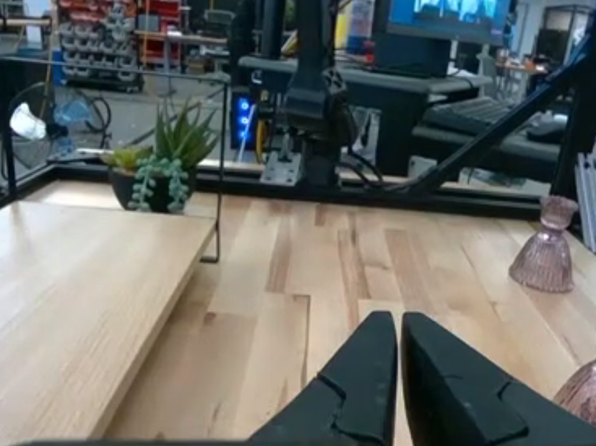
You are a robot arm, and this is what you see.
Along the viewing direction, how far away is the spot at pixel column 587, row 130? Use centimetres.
Around 70.9 cm
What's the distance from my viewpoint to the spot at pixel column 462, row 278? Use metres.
Around 0.553 m
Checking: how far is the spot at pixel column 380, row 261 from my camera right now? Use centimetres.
Around 57.2 cm
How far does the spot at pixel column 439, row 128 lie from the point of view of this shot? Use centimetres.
Around 106.1 cm
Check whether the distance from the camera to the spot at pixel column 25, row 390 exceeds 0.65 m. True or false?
False
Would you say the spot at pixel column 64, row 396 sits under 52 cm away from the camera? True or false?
True
